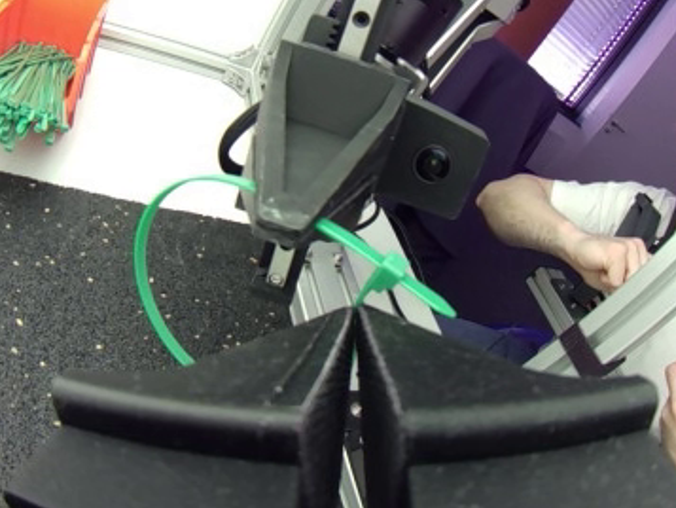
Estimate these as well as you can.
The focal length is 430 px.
- Which lies at a shorter distance from the camera: point (550, 146) or point (548, 110)?
= point (548, 110)
- So how far away from us is point (292, 129) in this picture, in inches? Number only.
= 5.5
- Camera-wise, point (29, 148) or point (398, 63), which is closer?
= point (398, 63)
- Please tell me the depth of point (631, 23) as seen from the camera. (in inches) Number only.
= 110.2
- Point (161, 283) is how far from the camera, in inches? Number only.
= 15.0
